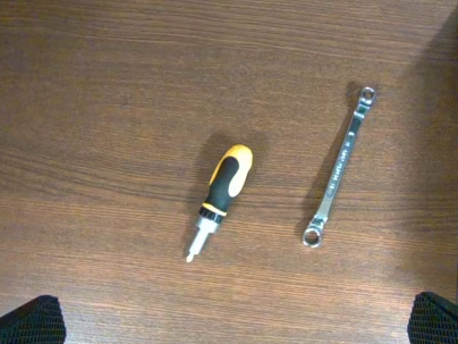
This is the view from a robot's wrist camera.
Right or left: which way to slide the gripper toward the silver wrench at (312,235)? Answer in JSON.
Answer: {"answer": "right"}
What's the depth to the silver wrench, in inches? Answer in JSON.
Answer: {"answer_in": 14.0}
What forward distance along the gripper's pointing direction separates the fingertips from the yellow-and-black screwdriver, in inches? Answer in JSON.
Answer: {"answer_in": 9.0}
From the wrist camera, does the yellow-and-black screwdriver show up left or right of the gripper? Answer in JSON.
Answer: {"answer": "left"}
